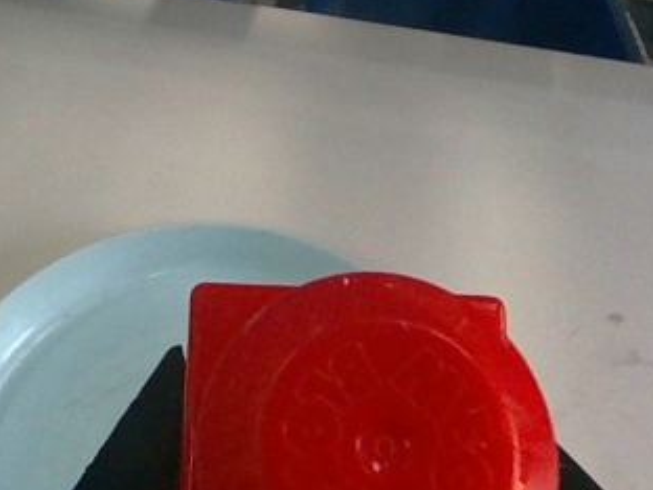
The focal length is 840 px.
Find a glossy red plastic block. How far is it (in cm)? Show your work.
Location: (369, 453)
Edge pixels: (184, 449), (556, 471)
Apparent size = sqrt((556 - 184)**2 + (471 - 449)**2) = 373 px
Real size ~ 3.0 cm
Depth = focal length * real size / apparent size = 840 * 3.0 / 373 = 6.8 cm
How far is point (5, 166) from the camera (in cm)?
37.3
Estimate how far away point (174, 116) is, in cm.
40.0
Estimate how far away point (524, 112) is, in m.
0.416
